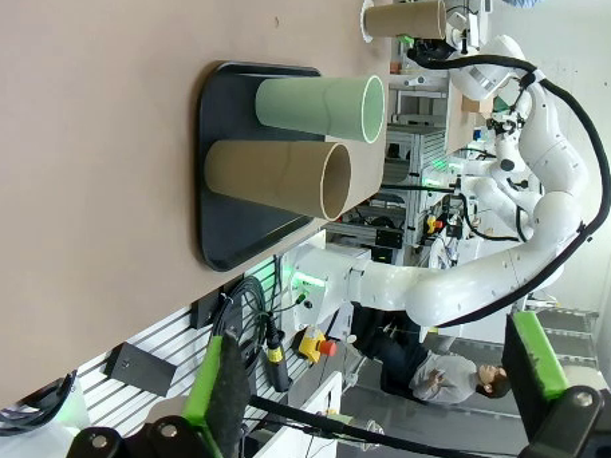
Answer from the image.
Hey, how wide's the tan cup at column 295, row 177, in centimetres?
7.2 centimetres
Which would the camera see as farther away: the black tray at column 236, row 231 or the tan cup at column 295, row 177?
The black tray
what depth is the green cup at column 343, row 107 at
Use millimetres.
581 millimetres
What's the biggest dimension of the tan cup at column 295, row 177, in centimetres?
16.9 centimetres
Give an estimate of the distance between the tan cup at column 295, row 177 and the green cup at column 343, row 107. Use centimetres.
12.8 centimetres
